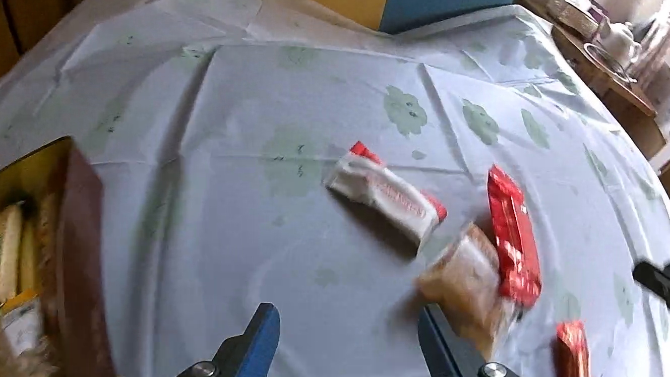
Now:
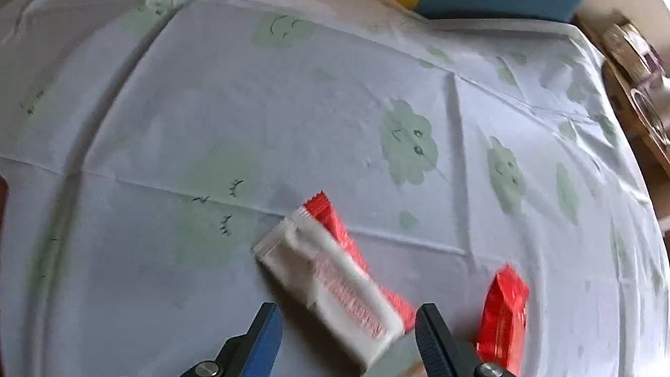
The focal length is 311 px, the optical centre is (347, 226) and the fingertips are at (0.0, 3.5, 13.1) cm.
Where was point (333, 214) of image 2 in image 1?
[370, 152]
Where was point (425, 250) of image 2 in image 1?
[436, 171]
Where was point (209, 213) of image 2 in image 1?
[287, 165]
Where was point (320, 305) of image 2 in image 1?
[378, 200]
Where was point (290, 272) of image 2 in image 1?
[351, 187]
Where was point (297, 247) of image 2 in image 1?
[352, 172]
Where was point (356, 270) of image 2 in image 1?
[395, 177]
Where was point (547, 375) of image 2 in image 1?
[563, 257]
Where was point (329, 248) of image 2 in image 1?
[374, 168]
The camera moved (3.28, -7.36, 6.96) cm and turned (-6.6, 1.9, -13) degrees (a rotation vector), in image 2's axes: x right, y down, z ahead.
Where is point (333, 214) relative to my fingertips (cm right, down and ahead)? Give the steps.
Match in image 1: (370, 152)
Lens distortion: small
Corrected for the turn = (370, 152) rotated by (6.6, -1.9, 13) degrees = (381, 120)
Shift in y = 120 - 214 = -94 px
Pixels from centre = 120 - 226 = -106 px
Depth = (focal length * move down - pixels from centre * move ahead) / shift = (311 * (-7.36) - (-106) * 6.96) / (-94) = (-2288.96 - (-737.76)) / (-94) = -1551.2 / (-94) = 16.5 cm
Right of the camera = (x - centre x) * depth / focal length = (333 - 347) * 16.5 / 311 = -0.7 cm
Down from the camera = (y - centre y) * depth / focal length = (214 - 226) * 16.5 / 311 = -0.6 cm
Offset = (right, down, depth) - fingertips = (-0.7, -0.6, 16.5) - (0.0, 3.5, 13.1) = (-0.7, -4.1, 3.4) cm
Would closing now pinch that exact spot? no
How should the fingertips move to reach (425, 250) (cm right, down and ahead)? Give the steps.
Match in image 1: (436, 171)
Lens distortion: small
Corrected for the turn = (436, 171) rotated by (6.6, -1.9, 13) degrees = (441, 155)
Shift in y = 155 - 250 = -95 px
Pixels from centre = 155 - 226 = -71 px
Depth = (focal length * move down - pixels from centre * move ahead) / shift = (311 * (-7.36) - (-71) * 6.96) / (-95) = (-2288.96 - (-494.16)) / (-95) = -1794.8 / (-95) = 18.9 cm
Right of the camera: about 4.9 cm
Down from the camera: about 1.5 cm
Offset = (right, down, depth) - fingertips = (4.9, 1.5, 18.9) - (0.0, 3.5, 13.1) = (4.9, -2.0, 5.8) cm
Would closing now pinch that exact spot? no
